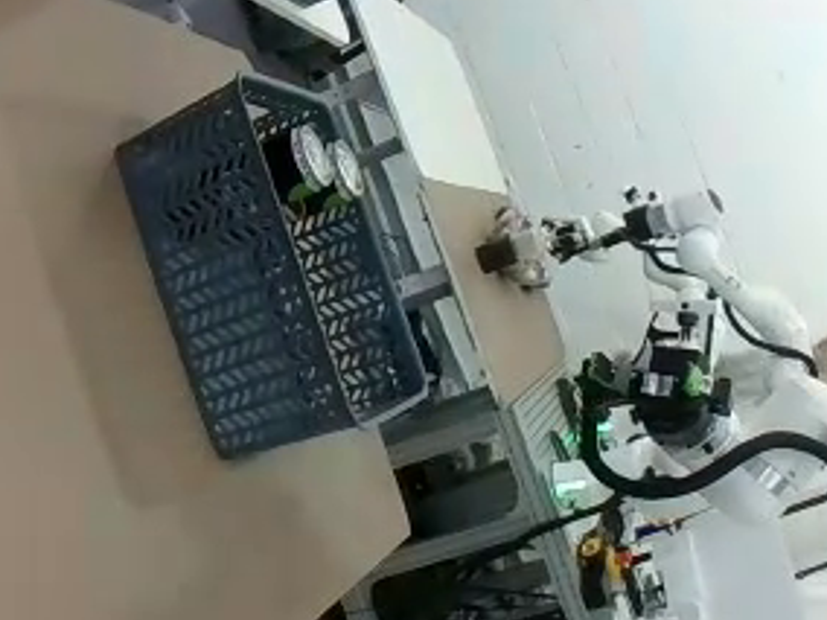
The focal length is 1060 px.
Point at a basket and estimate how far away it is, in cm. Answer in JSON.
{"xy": [283, 304], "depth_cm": 80.8}
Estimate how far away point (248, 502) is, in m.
0.866
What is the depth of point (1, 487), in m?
0.595
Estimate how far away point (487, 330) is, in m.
2.601
